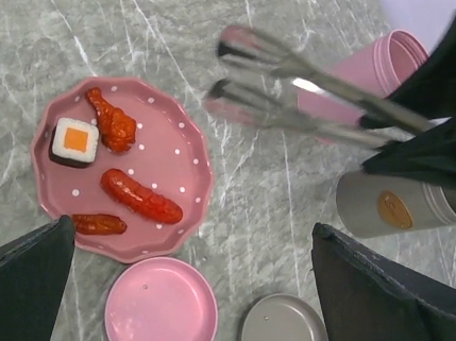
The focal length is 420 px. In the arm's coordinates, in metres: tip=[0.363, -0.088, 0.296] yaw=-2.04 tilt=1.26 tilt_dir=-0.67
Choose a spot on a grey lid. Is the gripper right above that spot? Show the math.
Grey lid: pixel (284, 337)
Where the gripper would land: (42, 283)
Offset right in the image ~ 0.282 m
Offset up in the image ~ -0.049 m
Image right, in the arm's axes = (cos(yaw), sin(yaw)) = (cos(-2.04), sin(-2.04)) = (-0.452, -0.892)
Image up, in the arm's axes = (-sin(yaw), cos(yaw)) = (0.892, -0.452)
Move = offset right * image right + offset up * image up = 0.282 * (-0.452, -0.892) + (-0.049) * (0.892, -0.452) = (-0.171, -0.229) m
Goal = tip + move = (0.363, -0.088) + (-0.171, -0.229) = (0.192, -0.317) m
Distance to move = sqrt((-0.171)**2 + (-0.229)**2) = 0.286 m
Lined up (within 0.02 m)? 0.286 >= 0.02, so no
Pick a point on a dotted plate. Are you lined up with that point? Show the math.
Dotted plate: pixel (168, 159)
Where the gripper would land: (42, 283)
Offset right in the image ~ 0.115 m
Offset up in the image ~ 0.142 m
Image right, in the arm's axes = (cos(yaw), sin(yaw)) = (cos(-2.04), sin(-2.04)) = (-0.452, -0.892)
Image up, in the arm's axes = (-sin(yaw), cos(yaw)) = (0.892, -0.452)
Move = offset right * image right + offset up * image up = 0.115 * (-0.452, -0.892) + 0.142 * (0.892, -0.452) = (0.075, -0.167) m
Goal = tip + move = (0.363, -0.088) + (0.075, -0.167) = (0.438, -0.255) m
Distance to move = sqrt(0.075**2 + (-0.167)**2) = 0.183 m
Lined up (within 0.02 m)? 0.183 >= 0.02, so no
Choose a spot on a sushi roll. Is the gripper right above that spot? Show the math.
Sushi roll: pixel (73, 146)
Where the gripper would land: (42, 283)
Offset right in the image ~ 0.006 m
Offset up in the image ~ 0.124 m
Image right, in the arm's axes = (cos(yaw), sin(yaw)) = (cos(-2.04), sin(-2.04)) = (-0.452, -0.892)
Image up, in the arm's axes = (-sin(yaw), cos(yaw)) = (0.892, -0.452)
Move = offset right * image right + offset up * image up = 0.006 * (-0.452, -0.892) + 0.124 * (0.892, -0.452) = (0.108, -0.061) m
Goal = tip + move = (0.363, -0.088) + (0.108, -0.061) = (0.471, -0.149) m
Distance to move = sqrt(0.108**2 + (-0.061)**2) = 0.124 m
Lined up (within 0.02 m)? 0.124 >= 0.02, so no
